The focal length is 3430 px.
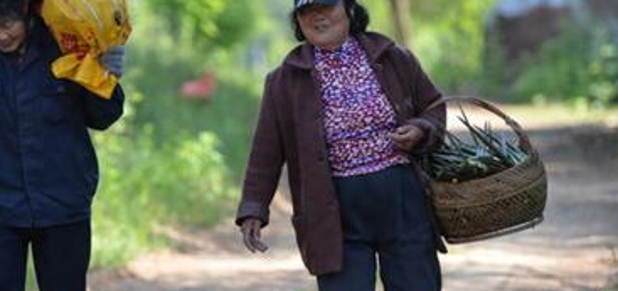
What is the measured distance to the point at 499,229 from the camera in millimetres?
12371

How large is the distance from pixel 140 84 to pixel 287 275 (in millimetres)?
17559

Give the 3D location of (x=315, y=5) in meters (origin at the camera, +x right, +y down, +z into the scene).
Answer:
(0.02, -0.49, 12.10)

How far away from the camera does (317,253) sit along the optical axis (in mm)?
12019

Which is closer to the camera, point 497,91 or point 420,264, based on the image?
point 420,264

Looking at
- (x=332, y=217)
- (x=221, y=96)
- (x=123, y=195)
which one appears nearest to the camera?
(x=332, y=217)

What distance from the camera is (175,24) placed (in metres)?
64.9

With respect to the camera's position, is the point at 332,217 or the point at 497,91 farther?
the point at 497,91

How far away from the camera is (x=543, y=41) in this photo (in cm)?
7281

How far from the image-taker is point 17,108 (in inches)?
478

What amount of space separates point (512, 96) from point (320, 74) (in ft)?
188

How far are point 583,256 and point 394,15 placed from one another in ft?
163

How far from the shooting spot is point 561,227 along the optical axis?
2893 cm

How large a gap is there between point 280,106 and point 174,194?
59.6ft

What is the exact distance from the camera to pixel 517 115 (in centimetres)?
5947

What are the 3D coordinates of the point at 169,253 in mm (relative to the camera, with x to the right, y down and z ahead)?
(-1105, 852, 27130)

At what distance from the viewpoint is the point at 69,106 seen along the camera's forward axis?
40.4 feet

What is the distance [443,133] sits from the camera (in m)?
12.4

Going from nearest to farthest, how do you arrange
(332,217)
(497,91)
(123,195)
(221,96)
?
(332,217)
(123,195)
(221,96)
(497,91)

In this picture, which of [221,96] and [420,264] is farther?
[221,96]

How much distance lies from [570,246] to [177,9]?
1539 inches

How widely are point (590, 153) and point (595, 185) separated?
634 cm

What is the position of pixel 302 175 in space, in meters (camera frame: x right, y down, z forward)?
(-0.02, 0.11, 12.16)
